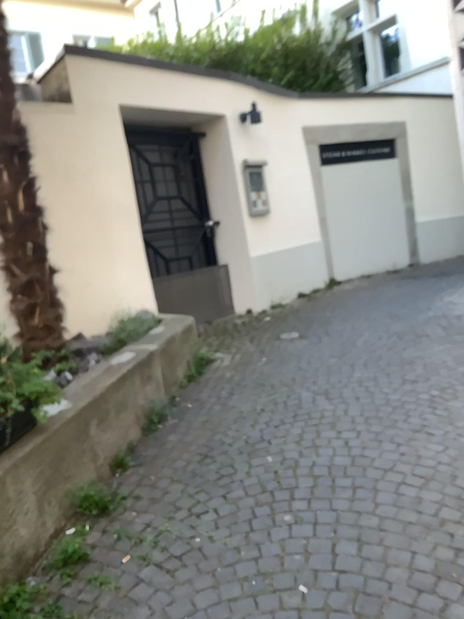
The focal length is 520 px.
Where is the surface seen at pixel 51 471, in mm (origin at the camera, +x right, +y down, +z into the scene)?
(-731, 684, 2121)

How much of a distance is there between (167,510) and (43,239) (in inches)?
72.4

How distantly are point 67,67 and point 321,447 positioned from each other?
352cm

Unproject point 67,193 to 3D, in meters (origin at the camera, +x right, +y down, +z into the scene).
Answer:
(-1.28, -0.86, 4.11)

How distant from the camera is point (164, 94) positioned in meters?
4.81

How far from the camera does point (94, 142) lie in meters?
4.28

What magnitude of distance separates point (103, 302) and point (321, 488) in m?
2.65

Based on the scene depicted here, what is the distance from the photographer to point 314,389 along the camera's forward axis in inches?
132

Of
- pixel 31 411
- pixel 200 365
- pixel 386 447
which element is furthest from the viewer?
pixel 200 365

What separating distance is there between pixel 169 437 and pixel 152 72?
11.1 feet

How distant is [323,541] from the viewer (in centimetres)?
187

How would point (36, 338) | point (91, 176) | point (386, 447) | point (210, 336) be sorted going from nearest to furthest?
point (386, 447) < point (36, 338) < point (91, 176) < point (210, 336)

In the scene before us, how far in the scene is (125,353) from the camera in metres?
3.22

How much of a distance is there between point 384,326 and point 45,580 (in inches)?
135

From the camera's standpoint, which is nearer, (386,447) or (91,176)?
(386,447)

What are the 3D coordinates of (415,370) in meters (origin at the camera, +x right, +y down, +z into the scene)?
(1.22, 0.44, 3.44)

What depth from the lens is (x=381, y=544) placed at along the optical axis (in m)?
1.83

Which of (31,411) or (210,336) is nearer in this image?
(31,411)

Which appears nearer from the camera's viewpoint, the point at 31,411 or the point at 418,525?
the point at 418,525

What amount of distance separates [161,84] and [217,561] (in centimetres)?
420

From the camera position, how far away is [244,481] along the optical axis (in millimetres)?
2350

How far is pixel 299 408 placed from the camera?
308cm

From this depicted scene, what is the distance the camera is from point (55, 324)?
130 inches
